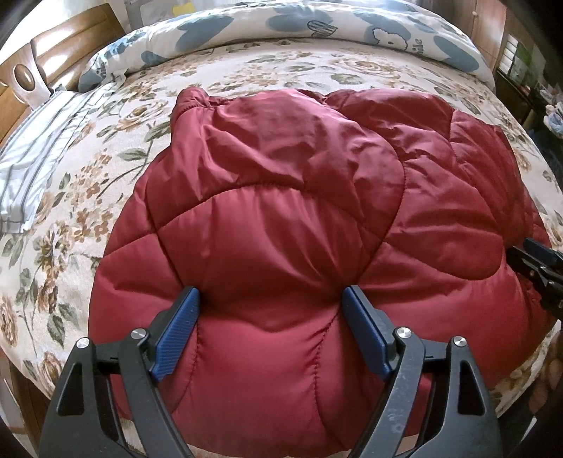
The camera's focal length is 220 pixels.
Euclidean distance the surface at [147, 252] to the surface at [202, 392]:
8 centimetres.
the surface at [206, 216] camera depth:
11 centimetres.
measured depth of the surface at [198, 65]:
48 centimetres.
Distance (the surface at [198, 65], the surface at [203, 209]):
62 centimetres.
